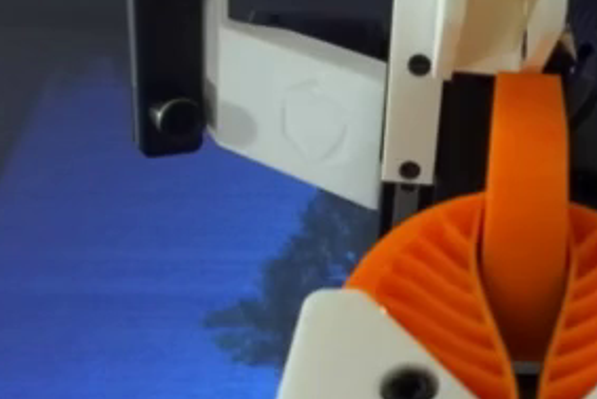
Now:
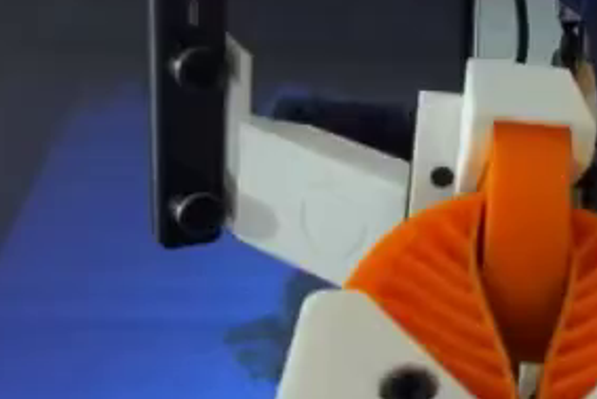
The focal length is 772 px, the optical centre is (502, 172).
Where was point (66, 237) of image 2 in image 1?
[43, 211]
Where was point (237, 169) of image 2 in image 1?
[216, 77]
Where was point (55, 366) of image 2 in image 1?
[35, 340]
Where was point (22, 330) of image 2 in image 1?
[0, 304]
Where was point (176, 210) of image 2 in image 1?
[156, 116]
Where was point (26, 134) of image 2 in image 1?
[0, 108]
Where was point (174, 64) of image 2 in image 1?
out of view
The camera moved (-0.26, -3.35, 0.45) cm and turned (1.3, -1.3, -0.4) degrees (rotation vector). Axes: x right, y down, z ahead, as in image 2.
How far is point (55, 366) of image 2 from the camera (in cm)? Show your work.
Same point in image 1: (35, 340)
Lens distortion: small
Corrected for the turn = (35, 340) rotated by (-1.3, 1.3, 0.4) degrees = (55, 353)
Shift in y = 353 - 366 = -13 px
Pixels from centre = 353 - 172 = 181 px
Depth = (focal length × move down - pixels from centre × move ahead) / shift = (772 × (-3.35) - 181 × 0.45) / (-13) = (-2586.2 - 81.45) / (-13) = -2667.65 / (-13) = 205.2 cm
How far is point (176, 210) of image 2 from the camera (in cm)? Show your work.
Same point in image 1: (156, 116)
Lens distortion: small
Corrected for the turn = (156, 116) rotated by (-1.3, 1.3, 0.4) degrees = (178, 132)
Shift in y = 132 - 210 = -78 px
Pixels from centre = 132 - 172 = -40 px
Depth = (focal length × move down - pixels from centre × move ahead) / shift = (772 × (-3.35) - (-40) × 0.45) / (-78) = (-2586.2 - (-18)) / (-78) = -2568.2 / (-78) = 32.9 cm
